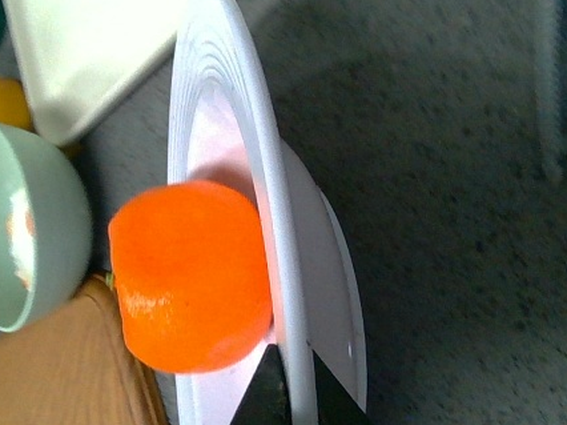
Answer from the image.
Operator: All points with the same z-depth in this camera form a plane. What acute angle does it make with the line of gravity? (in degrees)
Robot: 49°.
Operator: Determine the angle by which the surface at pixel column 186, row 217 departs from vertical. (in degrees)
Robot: 38°.
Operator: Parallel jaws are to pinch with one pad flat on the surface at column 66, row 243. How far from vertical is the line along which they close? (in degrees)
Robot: 71°.
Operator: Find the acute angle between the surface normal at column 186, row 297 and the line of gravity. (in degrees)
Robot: 42°.
